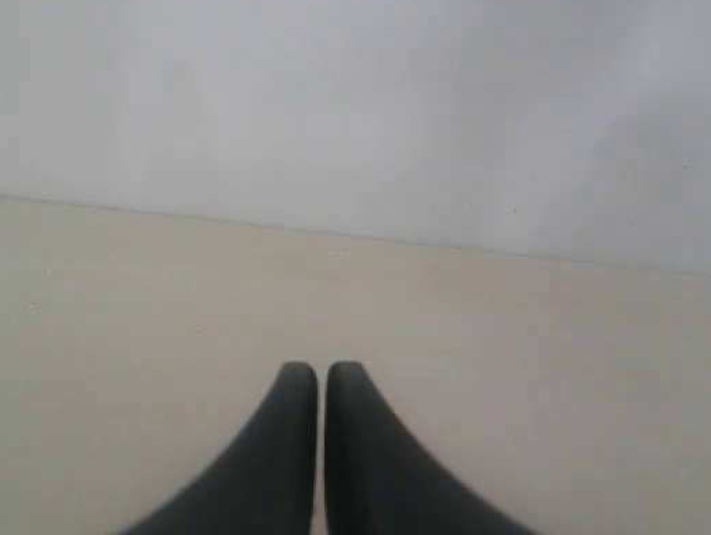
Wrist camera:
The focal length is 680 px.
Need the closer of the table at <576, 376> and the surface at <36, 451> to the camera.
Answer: the surface at <36, 451>
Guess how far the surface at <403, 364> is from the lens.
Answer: around 50.9 centimetres
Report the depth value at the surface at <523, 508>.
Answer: around 39.3 centimetres
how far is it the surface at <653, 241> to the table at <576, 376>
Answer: around 24.5 centimetres
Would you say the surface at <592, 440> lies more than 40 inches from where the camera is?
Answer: no
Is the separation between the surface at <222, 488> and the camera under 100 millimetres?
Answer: yes
